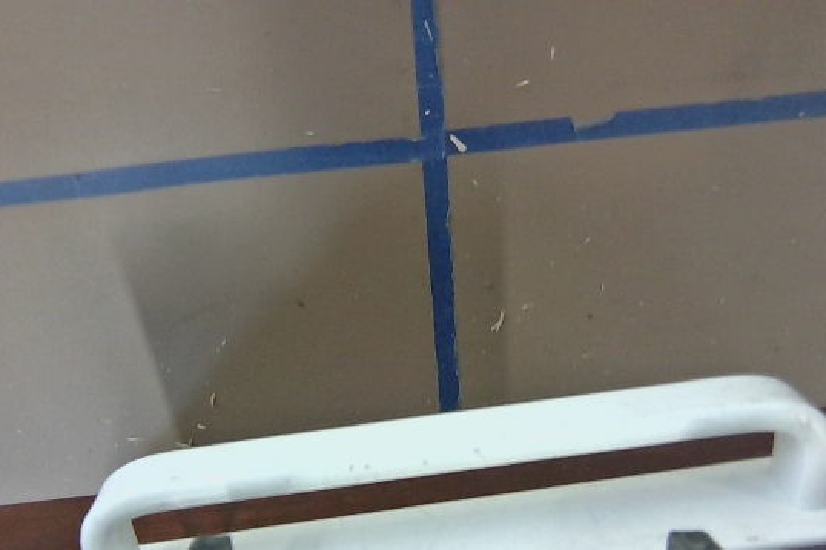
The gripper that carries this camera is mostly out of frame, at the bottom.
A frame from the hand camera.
left or right to line up w/ the handle at (730, 406)?
=> right
In the gripper's own frame, where vertically is the handle at (730, 406) compared with the gripper's line of pointing in mm? Number only. Use signs: + is down.
=> -24
How much more must the gripper move forward for its fingers to be level with the handle at (730, 406) in mm? Number only.
=> 29
